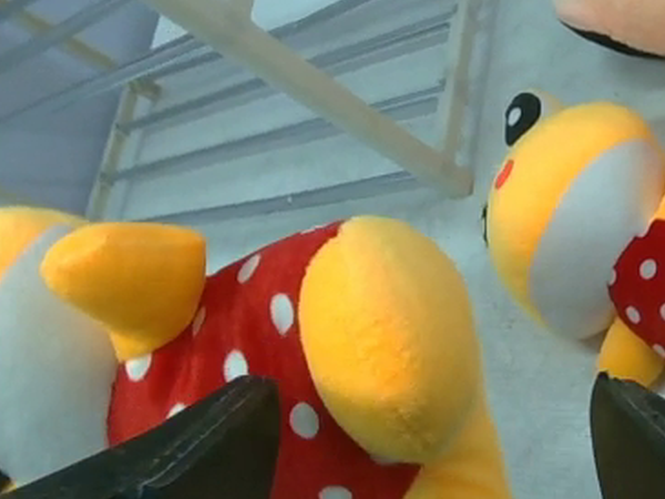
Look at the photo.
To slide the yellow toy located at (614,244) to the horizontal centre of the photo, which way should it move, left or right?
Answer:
left
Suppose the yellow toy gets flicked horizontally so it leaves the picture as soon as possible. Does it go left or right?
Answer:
right
